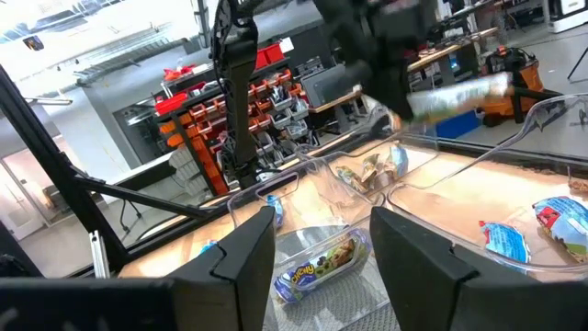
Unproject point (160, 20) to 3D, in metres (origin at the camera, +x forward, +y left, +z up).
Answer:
(4.158, 1.911, 2.080)

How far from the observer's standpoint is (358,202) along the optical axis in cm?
52.6

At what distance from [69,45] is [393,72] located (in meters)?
4.883

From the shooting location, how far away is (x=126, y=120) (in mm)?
4820

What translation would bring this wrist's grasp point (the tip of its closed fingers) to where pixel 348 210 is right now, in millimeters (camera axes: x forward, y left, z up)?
(409, -83, -56)

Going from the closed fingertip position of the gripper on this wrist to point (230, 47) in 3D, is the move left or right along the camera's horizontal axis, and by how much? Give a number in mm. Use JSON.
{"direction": "left", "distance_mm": 127}

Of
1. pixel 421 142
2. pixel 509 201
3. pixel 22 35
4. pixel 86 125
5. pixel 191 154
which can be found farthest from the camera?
pixel 86 125

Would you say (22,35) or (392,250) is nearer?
(392,250)

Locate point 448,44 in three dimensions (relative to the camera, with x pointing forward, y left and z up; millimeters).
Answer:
(2657, -1388, 1112)

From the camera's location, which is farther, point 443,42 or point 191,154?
point 443,42

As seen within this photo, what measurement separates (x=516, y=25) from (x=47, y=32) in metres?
7.648

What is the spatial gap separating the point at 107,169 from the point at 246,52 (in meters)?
5.211

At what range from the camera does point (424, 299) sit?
7.1 cm

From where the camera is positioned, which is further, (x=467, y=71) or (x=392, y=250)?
(x=467, y=71)

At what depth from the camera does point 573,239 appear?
26.2 cm

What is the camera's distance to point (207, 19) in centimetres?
428.3

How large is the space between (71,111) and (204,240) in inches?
208.79

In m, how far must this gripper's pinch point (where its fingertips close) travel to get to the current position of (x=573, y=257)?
0.291

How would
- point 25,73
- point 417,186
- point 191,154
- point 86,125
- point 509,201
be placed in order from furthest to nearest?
point 86,125, point 25,73, point 191,154, point 417,186, point 509,201

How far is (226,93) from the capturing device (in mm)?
614

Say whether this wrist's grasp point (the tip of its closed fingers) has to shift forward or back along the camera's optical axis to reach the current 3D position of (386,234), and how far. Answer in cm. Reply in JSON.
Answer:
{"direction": "back", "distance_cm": 1.8}

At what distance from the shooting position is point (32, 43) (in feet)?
11.740

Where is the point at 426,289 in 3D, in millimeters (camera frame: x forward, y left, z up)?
(70, -31, -29)

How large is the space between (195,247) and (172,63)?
16.145 ft

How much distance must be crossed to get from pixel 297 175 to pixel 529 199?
0.516 meters

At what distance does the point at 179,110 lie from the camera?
2519mm

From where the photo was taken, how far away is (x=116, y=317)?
0.035 metres
